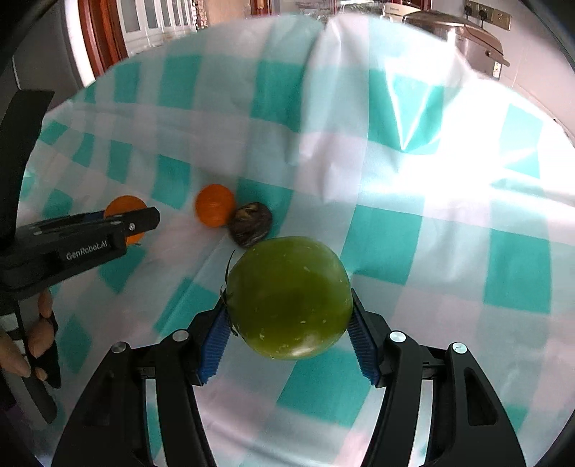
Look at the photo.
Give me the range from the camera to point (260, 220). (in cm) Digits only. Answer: 18.5
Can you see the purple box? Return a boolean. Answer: false
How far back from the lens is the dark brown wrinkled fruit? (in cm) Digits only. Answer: 18.4
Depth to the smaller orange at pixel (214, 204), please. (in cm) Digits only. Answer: 18.4
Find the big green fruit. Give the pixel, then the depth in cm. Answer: (290, 297), 8.1 cm
